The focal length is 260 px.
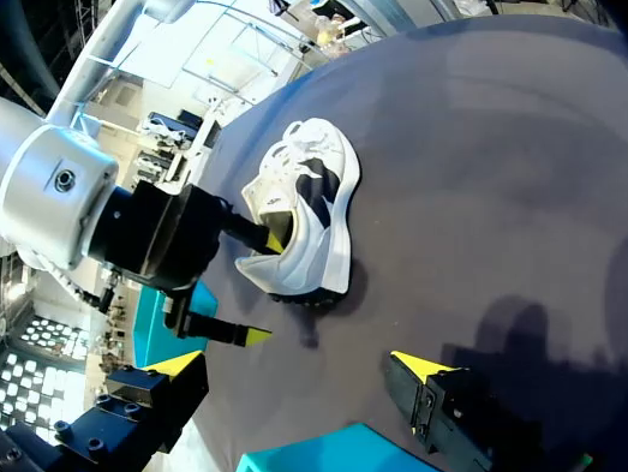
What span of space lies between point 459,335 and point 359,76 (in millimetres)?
472

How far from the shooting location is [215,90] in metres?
3.70

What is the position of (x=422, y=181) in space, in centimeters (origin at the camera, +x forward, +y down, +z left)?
(26.7, -6.3, -12.3)

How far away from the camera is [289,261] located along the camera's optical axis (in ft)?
0.84

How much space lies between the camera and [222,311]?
495 mm

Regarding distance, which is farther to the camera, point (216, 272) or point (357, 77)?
point (216, 272)

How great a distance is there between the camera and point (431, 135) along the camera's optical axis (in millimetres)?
275

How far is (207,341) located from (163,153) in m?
6.03

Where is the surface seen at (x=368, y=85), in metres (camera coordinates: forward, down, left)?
(0.398, -0.274, -0.101)

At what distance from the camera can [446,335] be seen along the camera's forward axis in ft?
0.64

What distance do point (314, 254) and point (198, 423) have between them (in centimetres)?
53.2

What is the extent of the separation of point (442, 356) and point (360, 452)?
0.368 ft

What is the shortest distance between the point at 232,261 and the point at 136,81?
6.95 metres

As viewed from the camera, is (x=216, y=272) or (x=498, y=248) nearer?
(x=498, y=248)

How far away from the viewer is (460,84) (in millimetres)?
258

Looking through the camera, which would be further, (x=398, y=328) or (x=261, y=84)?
(x=261, y=84)

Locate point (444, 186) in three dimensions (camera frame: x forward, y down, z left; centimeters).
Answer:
(24.5, -5.5, -14.1)

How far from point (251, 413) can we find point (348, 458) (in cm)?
24.9

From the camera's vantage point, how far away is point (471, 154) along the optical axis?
23.0cm

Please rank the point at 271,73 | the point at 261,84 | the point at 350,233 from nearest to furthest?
the point at 350,233, the point at 271,73, the point at 261,84

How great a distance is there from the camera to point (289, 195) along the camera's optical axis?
0.936 ft

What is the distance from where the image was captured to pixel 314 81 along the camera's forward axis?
1.841 ft

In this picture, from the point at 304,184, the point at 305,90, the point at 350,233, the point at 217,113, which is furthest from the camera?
the point at 217,113
